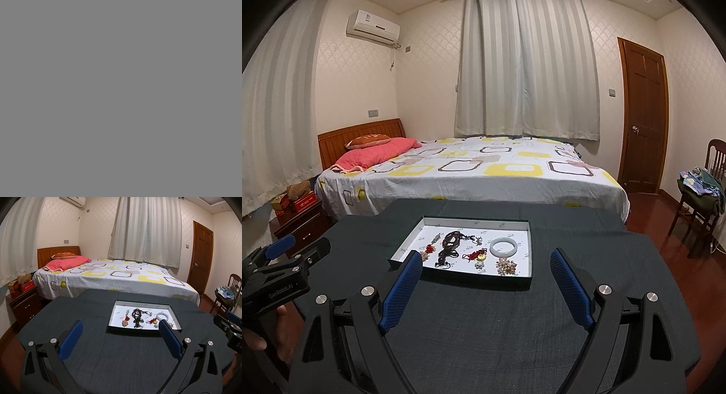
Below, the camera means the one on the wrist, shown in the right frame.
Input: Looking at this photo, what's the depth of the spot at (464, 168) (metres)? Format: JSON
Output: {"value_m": 0.911}
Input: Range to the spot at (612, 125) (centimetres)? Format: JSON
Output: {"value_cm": 166.0}
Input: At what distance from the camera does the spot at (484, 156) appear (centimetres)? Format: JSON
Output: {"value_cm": 114.3}
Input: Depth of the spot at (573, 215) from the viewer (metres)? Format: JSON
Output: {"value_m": 0.604}
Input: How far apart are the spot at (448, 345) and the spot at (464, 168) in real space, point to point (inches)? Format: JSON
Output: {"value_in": 31.1}
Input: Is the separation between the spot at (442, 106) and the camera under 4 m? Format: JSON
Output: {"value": true}
